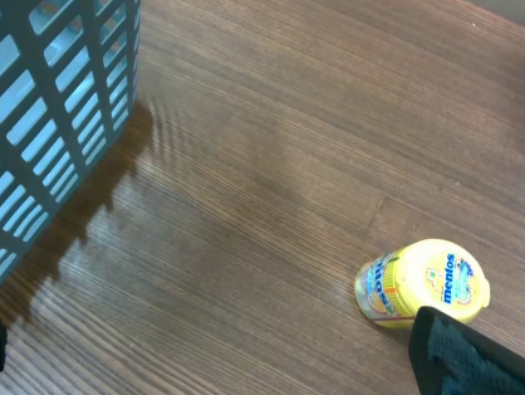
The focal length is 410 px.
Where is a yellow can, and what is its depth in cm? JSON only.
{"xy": [426, 274], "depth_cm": 26.1}
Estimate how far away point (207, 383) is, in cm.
31.5
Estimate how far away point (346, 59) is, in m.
0.432
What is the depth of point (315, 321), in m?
0.337
